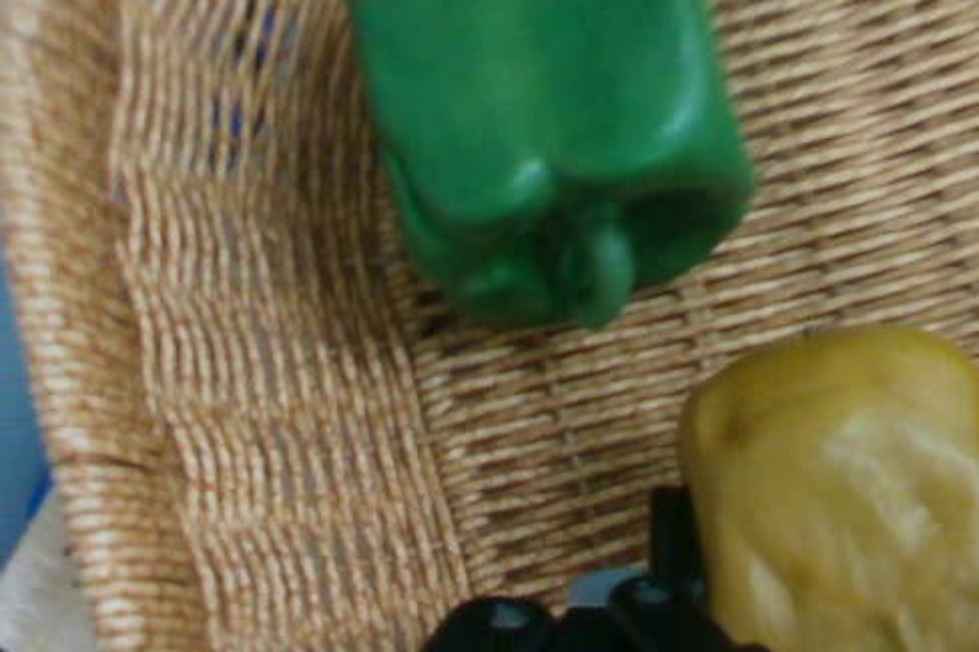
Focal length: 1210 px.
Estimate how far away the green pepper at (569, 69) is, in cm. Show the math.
Physical size ≈ 5.9 cm
Endpoints: (376, 123), (712, 30)
Size in the image = sqrt((712 - 376)^2 + (123 - 30)^2) = 349 px
Distance from the camera = focal length * physical size / size in the image = 1210 * 5.9 / 349 = 20.5 cm
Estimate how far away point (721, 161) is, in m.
0.211
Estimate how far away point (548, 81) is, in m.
0.204
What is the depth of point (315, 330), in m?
0.255
